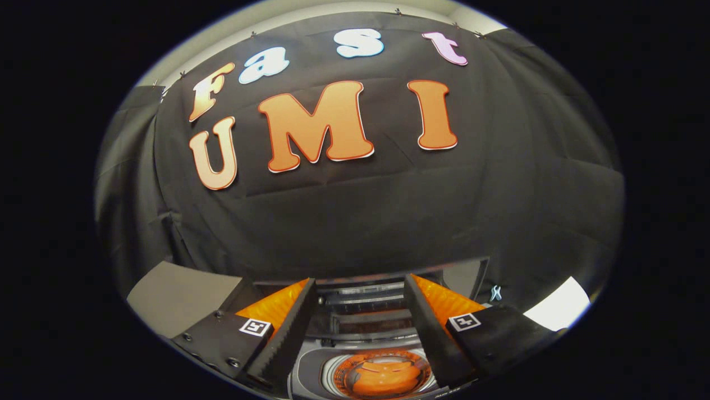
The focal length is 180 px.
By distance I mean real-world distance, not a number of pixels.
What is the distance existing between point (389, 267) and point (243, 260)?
0.734 m

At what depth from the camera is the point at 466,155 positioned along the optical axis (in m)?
0.599

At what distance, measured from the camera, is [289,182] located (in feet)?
2.059

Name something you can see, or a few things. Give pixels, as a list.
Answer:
- washer (309, 371)

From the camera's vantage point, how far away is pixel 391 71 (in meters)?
0.501

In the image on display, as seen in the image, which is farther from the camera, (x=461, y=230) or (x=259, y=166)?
(x=461, y=230)

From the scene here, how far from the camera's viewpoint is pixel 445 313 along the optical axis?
75 mm

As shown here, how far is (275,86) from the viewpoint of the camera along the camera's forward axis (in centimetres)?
51.2

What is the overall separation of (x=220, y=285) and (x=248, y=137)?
0.591 metres

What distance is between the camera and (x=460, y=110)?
541 millimetres

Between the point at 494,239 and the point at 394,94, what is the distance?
920 mm

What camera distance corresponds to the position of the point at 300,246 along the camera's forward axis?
0.712 metres

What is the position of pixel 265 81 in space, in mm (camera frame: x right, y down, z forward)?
(-364, -549, 500)

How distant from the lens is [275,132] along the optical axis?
56.5 cm

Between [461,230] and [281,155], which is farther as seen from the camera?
[461,230]

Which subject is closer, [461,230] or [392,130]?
[392,130]

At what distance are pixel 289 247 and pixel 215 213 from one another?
42.9 centimetres

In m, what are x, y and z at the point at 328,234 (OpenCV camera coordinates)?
(-0.104, 0.155, 0.694)
